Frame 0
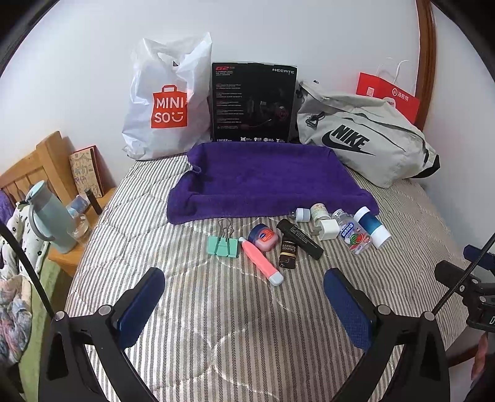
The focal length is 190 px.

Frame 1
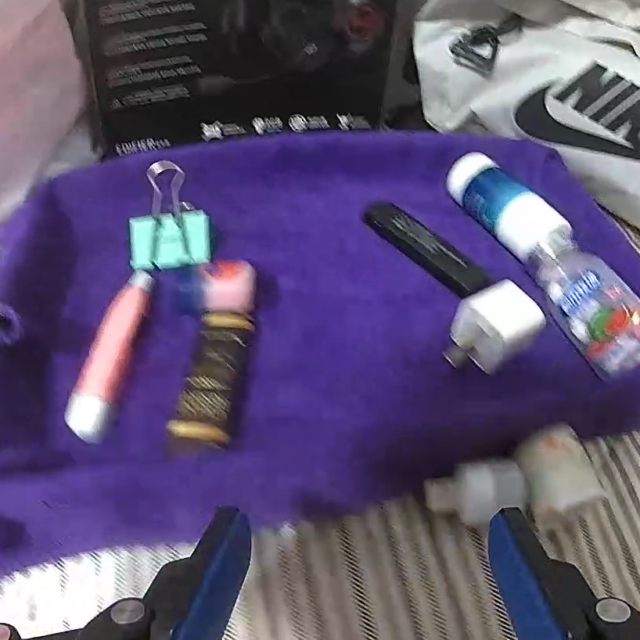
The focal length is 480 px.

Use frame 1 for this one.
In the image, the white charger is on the right.
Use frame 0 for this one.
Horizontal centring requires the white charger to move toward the left.
